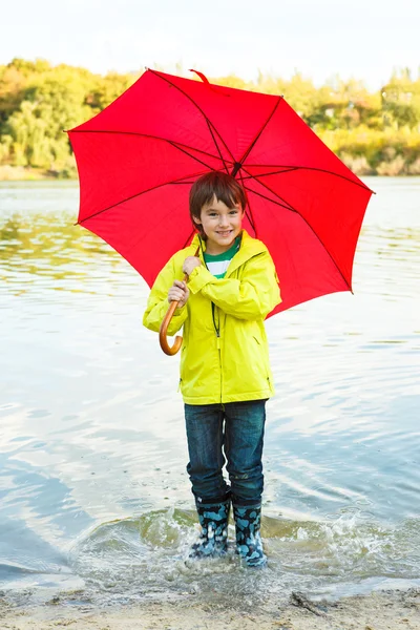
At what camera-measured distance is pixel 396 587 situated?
3838mm

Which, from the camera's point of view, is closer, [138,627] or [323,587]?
[138,627]

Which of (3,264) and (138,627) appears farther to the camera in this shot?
(3,264)

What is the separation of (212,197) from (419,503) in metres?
2.14

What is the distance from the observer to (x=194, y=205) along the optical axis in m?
3.80

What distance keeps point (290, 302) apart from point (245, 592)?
129 cm

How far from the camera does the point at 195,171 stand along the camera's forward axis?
4.09 m

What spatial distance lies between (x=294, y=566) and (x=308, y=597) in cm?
44

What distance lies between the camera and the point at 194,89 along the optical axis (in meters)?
3.82

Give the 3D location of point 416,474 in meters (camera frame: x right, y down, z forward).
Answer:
(1.17, 0.90, 5.30)

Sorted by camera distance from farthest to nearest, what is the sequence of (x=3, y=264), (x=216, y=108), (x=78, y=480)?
(x=3, y=264)
(x=78, y=480)
(x=216, y=108)

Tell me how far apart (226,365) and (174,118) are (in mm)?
1095

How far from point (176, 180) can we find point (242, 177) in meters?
0.31

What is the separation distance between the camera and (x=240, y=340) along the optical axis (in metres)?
3.77

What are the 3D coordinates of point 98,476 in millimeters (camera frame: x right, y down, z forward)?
(-627, 903, 5250)

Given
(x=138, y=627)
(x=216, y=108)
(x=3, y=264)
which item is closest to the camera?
(x=138, y=627)

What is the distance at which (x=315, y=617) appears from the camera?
11.1 feet

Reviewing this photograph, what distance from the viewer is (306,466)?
5.43m

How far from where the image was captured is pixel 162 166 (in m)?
4.17

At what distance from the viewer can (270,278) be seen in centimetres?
380

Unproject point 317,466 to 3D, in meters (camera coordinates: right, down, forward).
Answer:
(0.62, 0.88, 5.43)

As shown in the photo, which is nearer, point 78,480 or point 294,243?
point 294,243

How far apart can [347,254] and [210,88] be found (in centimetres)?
101
